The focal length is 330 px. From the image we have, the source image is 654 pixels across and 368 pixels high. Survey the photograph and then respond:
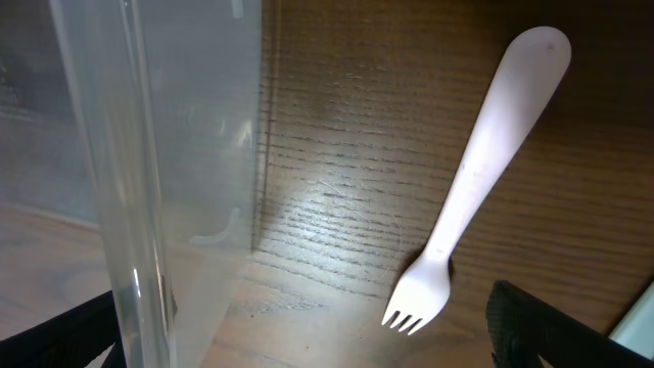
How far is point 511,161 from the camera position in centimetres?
13.7

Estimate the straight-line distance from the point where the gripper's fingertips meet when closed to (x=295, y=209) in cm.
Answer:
7.6

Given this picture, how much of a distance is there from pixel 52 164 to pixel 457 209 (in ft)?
0.705

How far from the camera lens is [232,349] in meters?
0.221

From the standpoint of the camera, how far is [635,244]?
14.1 centimetres

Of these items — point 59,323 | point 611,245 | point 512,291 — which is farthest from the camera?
point 611,245

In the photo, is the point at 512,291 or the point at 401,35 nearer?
the point at 512,291

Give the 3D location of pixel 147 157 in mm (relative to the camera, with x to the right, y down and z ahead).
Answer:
(-86, -12, 161)

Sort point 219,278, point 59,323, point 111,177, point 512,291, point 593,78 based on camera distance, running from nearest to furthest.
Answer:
point 59,323, point 512,291, point 593,78, point 111,177, point 219,278

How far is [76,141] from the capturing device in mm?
173

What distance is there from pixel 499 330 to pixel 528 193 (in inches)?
2.94

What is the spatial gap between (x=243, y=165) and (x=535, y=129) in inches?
4.99

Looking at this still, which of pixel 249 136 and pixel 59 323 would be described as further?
pixel 249 136

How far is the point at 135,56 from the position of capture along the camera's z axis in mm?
143

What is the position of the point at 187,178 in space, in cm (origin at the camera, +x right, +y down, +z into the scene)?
(-6.9, -0.2, 16.6)

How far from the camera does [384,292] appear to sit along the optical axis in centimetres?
17.7

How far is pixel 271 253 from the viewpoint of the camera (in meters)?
0.181

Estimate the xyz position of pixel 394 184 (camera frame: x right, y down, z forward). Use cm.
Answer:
(3.2, 0.1, 15.1)

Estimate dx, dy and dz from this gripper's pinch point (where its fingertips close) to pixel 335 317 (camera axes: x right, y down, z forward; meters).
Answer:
(0.007, 0.043, 0.096)

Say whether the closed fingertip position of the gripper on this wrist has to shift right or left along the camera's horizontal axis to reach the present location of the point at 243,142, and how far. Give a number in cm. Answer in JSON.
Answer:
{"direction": "left", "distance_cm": 3.7}

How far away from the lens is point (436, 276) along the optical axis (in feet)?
0.522

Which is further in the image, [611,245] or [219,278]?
[219,278]

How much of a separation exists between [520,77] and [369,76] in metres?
0.056

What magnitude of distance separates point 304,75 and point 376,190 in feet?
0.199

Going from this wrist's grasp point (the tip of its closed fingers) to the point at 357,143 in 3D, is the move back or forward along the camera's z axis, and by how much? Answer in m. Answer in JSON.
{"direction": "forward", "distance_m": 0.052}

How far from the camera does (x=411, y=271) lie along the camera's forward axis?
0.161 meters
